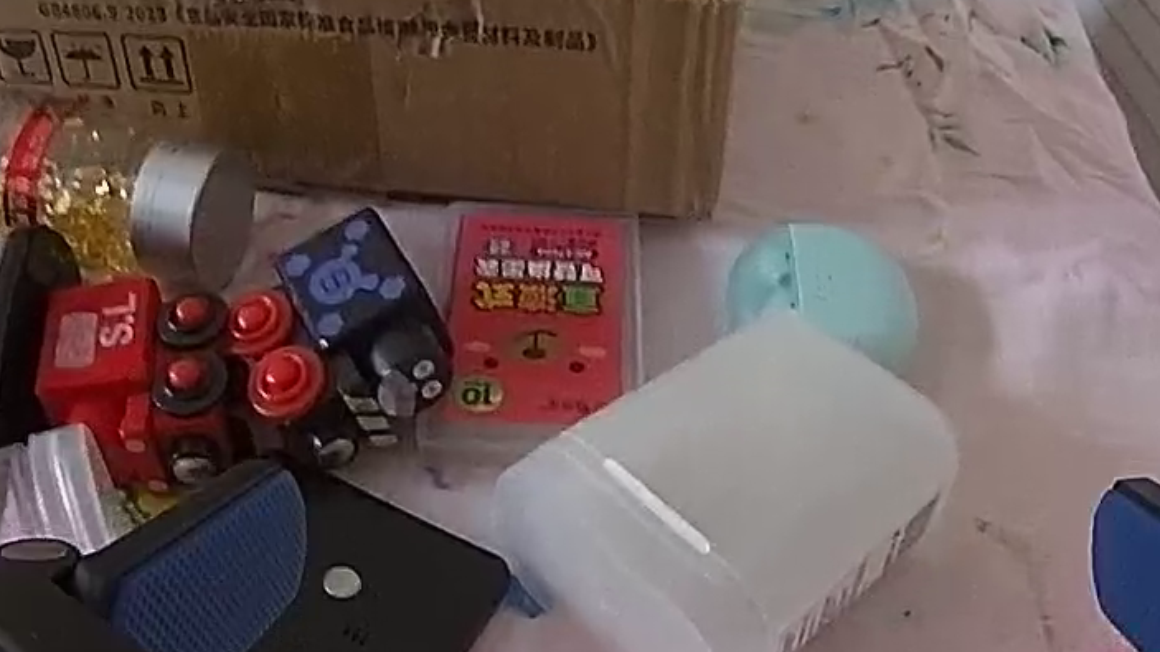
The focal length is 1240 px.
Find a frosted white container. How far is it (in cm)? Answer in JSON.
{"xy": [730, 502], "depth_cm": 24.0}
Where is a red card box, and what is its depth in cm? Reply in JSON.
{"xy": [543, 337], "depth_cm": 31.4}
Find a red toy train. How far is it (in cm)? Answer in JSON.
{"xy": [185, 387], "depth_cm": 26.1}
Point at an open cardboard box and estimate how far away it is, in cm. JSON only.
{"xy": [350, 7], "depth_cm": 31.4}
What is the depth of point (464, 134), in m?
0.339
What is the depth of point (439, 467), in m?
0.287
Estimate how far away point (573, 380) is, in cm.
30.2
